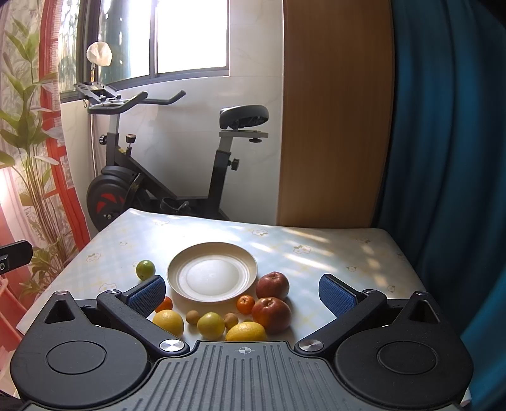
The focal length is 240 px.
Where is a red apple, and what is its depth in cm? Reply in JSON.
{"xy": [269, 311], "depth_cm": 36.8}
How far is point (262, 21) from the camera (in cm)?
87.4
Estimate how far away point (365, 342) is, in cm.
5.5
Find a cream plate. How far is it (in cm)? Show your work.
Location: (206, 271)
Edge pixels: (167, 272), (256, 272)
Span in pixels = 256 - 167 = 89 px
Actual span ≈ 19.7 cm
Distance from the camera = focal length * actual span / span in pixels = 240 * 19.7 / 89 = 53.1 cm
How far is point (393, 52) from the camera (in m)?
0.427
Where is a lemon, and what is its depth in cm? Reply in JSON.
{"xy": [245, 331], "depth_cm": 33.4}
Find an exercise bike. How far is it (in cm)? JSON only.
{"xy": [123, 186], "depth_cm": 110.0}
